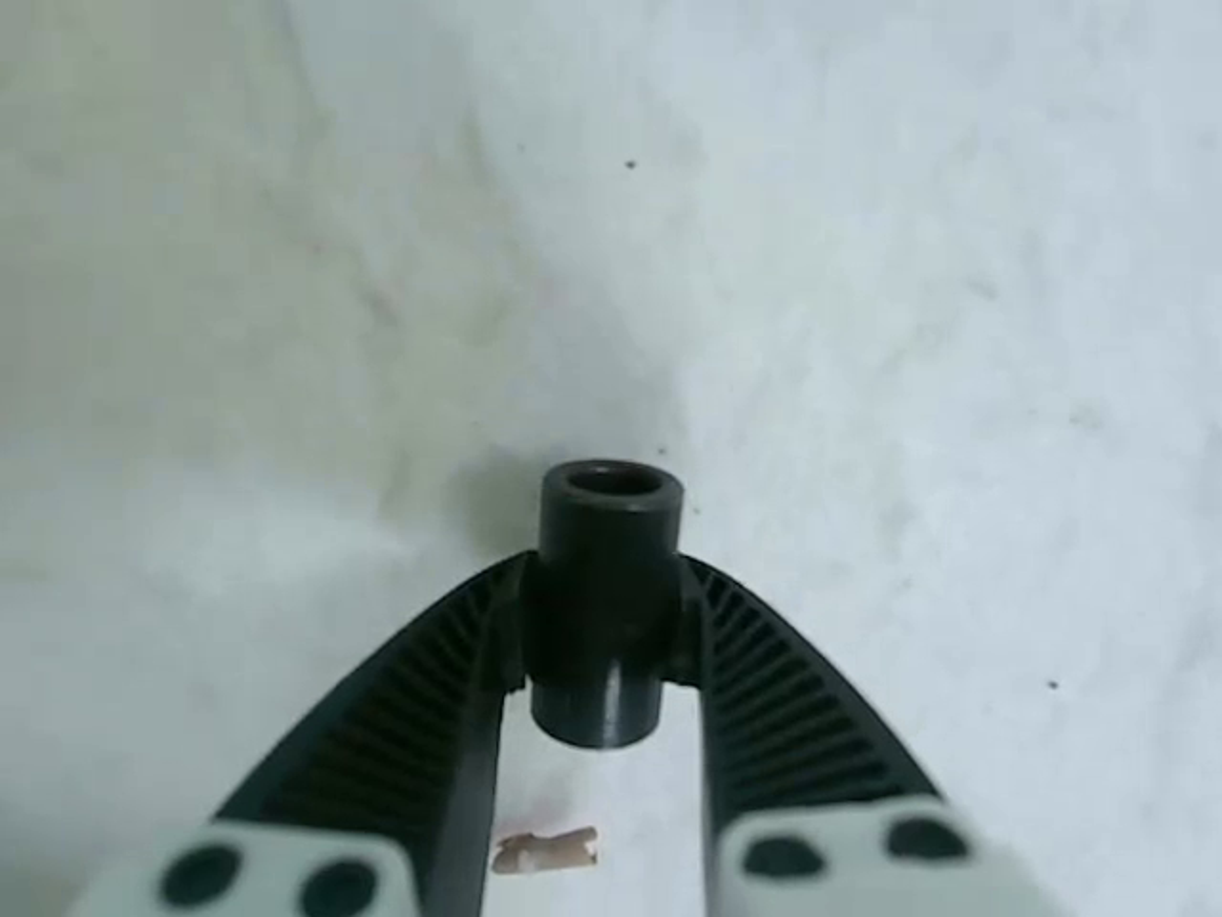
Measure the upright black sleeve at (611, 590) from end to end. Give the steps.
Real size: about 3.9 cm
Edges: (611, 461), (611, 747)
Apparent size = 747 - 461 = 286 px
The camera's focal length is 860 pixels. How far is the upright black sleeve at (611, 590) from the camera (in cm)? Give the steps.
Depth = focal length * real size / apparent size = 860 * 3.9 / 286 = 11.7 cm
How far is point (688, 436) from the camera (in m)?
0.127
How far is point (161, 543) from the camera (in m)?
0.132
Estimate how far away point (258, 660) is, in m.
0.139
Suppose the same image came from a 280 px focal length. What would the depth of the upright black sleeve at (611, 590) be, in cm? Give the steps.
Depth = focal length * real size / apparent size = 280 * 3.9 / 286 = 3.8 cm
